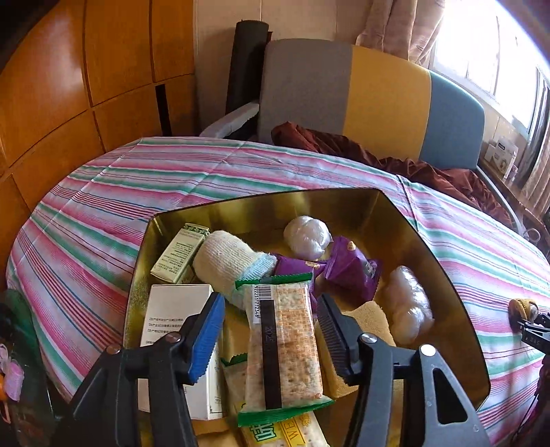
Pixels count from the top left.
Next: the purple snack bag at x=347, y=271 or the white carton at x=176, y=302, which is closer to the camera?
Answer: That would be the white carton.
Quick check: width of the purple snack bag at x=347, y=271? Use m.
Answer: Around 0.04 m across.
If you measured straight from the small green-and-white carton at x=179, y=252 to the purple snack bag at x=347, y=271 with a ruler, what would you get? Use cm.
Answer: Looks like 16 cm.
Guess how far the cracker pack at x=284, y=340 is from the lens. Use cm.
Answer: Roughly 12 cm from the viewpoint.
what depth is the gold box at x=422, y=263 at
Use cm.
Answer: The depth is 17 cm.
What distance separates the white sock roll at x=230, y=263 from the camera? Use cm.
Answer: 17 cm from the camera.
